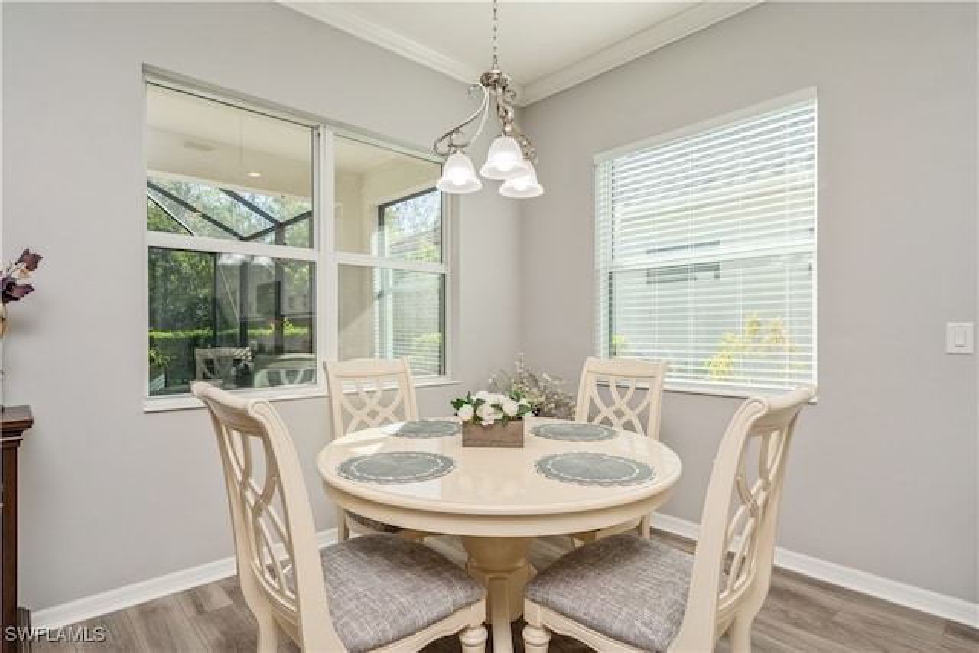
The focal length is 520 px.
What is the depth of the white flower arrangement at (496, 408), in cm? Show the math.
Edges: (452, 408), (532, 408)
True span: about 28.1 cm
Span in the image = 532 - 452 = 80 px
Distance from the camera = focal length * true span / span in the image = 520 * 28.1 / 80 = 182.7 cm
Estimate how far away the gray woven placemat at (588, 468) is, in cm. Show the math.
Edges: (535, 466), (654, 472)
True span: about 35.5 cm
Span in the image = sqrt((654 - 535)^2 + (472 - 466)^2) = 119 px
Distance from the camera = focal length * true span / span in the image = 520 * 35.5 / 119 = 155.1 cm
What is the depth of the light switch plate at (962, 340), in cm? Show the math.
Edges: (960, 322), (960, 354)
True span: about 12.6 cm
Span in the image = 354 - 322 = 32 px
Distance from the camera = focal length * true span / span in the image = 520 * 12.6 / 32 = 204.8 cm
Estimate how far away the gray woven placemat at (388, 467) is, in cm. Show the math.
Edges: (337, 470), (454, 465)
True span: about 35.1 cm
Span in the image = sqrt((454 - 337)^2 + (470 - 465)^2) = 117 px
Distance from the camera = focal length * true span / span in the image = 520 * 35.1 / 117 = 156.0 cm
